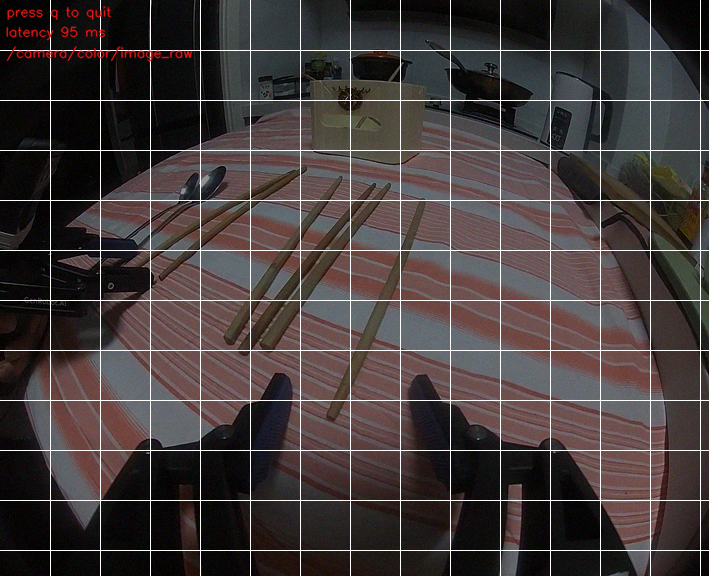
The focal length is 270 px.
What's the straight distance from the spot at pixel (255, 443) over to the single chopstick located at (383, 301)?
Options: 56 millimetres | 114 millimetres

114 millimetres

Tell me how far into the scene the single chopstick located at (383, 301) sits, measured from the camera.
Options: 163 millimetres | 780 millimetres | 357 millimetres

163 millimetres

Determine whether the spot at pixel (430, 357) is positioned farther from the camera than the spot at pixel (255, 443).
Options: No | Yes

Yes

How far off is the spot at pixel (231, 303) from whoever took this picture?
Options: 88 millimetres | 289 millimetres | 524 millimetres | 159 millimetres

159 millimetres

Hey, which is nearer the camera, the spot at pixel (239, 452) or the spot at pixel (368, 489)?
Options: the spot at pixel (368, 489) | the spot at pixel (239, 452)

the spot at pixel (239, 452)

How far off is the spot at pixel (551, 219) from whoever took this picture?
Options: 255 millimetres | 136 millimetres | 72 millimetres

255 millimetres

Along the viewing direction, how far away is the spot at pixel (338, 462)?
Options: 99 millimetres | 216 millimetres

99 millimetres

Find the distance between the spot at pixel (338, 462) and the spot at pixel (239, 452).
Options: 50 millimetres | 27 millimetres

50 millimetres

